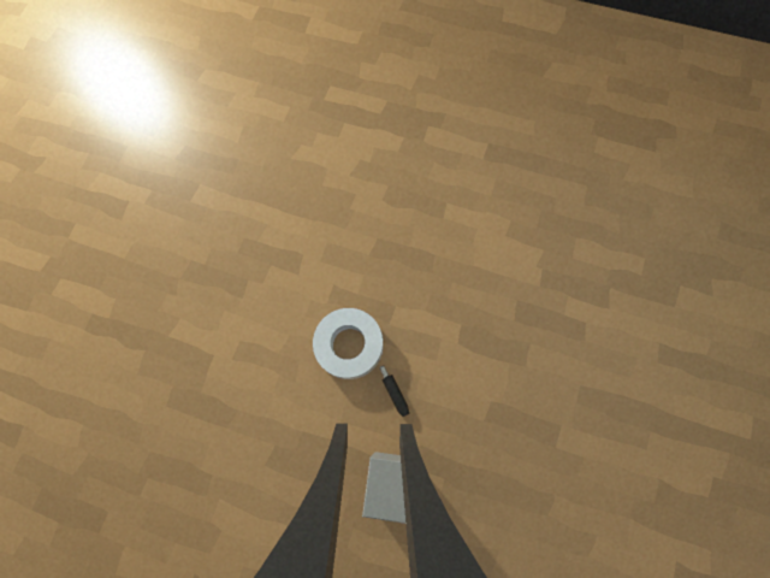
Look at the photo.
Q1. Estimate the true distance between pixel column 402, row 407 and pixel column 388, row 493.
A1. 91 mm

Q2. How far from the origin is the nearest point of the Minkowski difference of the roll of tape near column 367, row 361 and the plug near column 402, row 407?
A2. 4 mm

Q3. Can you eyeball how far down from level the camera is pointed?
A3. 74 degrees

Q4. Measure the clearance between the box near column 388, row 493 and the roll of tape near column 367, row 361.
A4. 67 mm

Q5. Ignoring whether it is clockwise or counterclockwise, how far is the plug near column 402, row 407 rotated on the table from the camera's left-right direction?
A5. 63 degrees

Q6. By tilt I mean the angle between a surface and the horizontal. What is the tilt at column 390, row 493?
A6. 0 degrees

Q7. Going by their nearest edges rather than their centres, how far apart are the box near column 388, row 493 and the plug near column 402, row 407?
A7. 32 mm

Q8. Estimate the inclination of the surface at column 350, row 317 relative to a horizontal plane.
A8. 0 degrees

